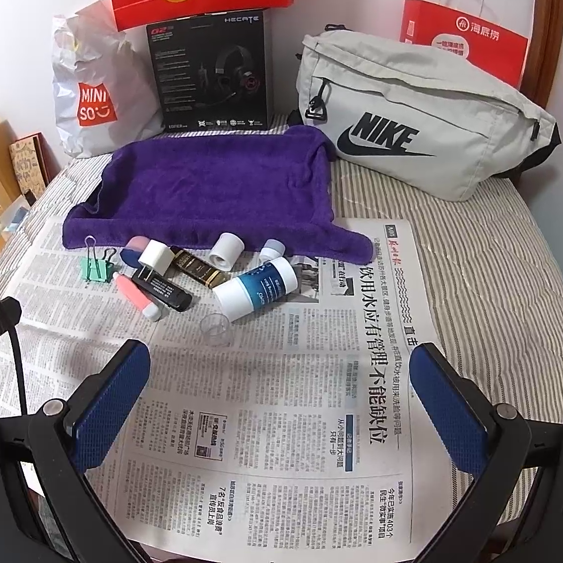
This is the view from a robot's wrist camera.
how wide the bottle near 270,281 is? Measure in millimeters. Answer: Probably around 34mm.
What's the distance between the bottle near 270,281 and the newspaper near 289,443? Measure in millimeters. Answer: approx 143mm
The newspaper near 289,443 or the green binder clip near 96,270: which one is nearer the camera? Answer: The newspaper.
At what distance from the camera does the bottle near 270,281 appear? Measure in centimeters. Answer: Roughly 27.8cm.
